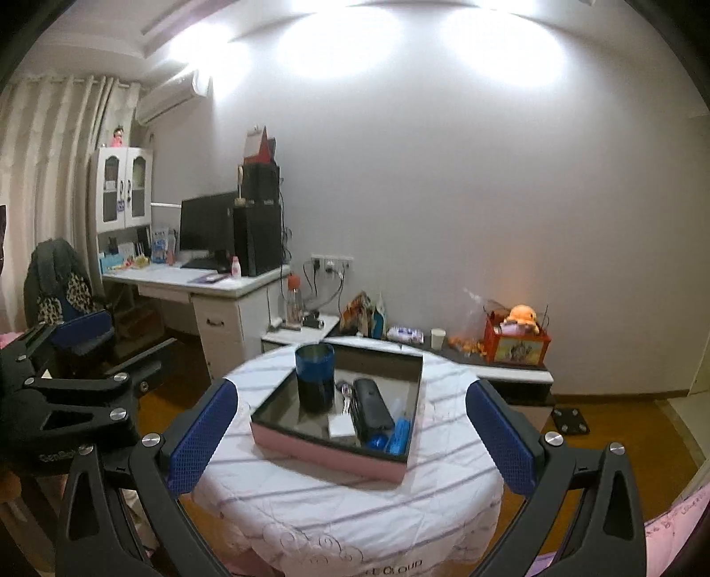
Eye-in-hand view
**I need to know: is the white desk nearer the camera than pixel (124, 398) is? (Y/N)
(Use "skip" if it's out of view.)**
N.

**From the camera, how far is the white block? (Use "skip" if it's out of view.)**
39.4 centimetres.

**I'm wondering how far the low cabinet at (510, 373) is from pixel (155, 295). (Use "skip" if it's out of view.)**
191.3 centimetres.

